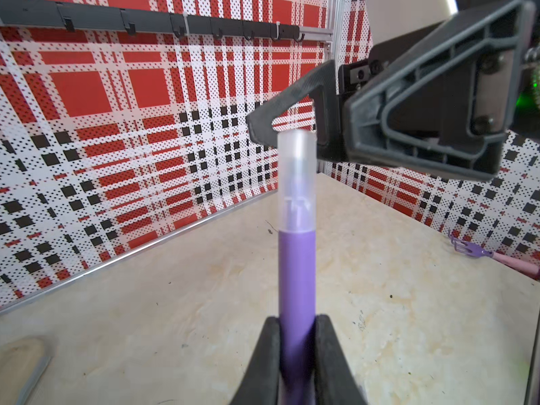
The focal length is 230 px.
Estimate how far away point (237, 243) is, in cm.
59.8
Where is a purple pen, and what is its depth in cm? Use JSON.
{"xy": [297, 141], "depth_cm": 7.6}
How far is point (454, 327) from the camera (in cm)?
43.7
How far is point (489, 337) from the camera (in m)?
0.42
